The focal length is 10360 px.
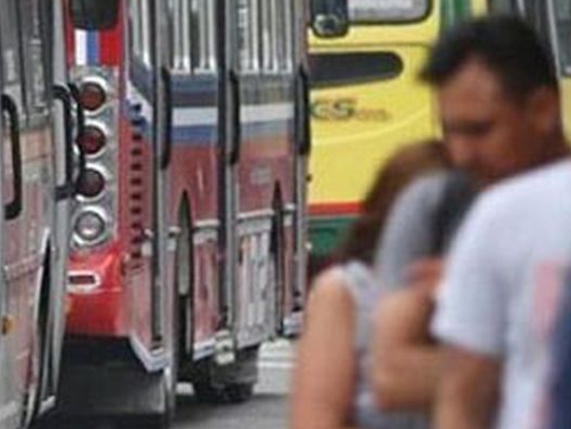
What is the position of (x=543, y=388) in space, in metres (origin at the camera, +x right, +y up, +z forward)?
(0.30, -0.20, 12.22)

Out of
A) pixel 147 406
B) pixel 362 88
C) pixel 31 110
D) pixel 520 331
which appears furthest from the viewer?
pixel 362 88

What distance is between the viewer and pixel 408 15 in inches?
2604

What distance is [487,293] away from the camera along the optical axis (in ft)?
45.5

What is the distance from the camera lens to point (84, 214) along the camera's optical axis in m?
44.9

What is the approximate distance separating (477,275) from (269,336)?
39363mm

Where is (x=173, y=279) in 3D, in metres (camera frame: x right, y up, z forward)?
(-0.52, -0.30, 47.72)

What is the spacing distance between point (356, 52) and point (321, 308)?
49285mm

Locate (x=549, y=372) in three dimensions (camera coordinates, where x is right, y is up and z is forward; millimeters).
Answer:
(295, -176, 11556)

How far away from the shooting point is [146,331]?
45841mm

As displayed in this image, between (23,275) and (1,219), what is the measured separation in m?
1.79

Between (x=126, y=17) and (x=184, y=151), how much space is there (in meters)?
2.67

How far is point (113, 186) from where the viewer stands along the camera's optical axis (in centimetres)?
4497

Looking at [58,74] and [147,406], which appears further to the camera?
[147,406]

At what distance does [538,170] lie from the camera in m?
15.8

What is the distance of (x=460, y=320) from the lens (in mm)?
13939

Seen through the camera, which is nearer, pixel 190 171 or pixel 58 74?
pixel 58 74

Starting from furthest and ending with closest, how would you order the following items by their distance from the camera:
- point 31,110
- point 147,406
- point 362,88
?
point 362,88 → point 147,406 → point 31,110

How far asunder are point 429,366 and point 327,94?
50.0m

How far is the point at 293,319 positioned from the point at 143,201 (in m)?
9.58

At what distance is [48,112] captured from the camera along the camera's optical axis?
39.6 m

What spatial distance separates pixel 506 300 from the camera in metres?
13.9

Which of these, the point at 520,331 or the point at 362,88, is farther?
the point at 362,88
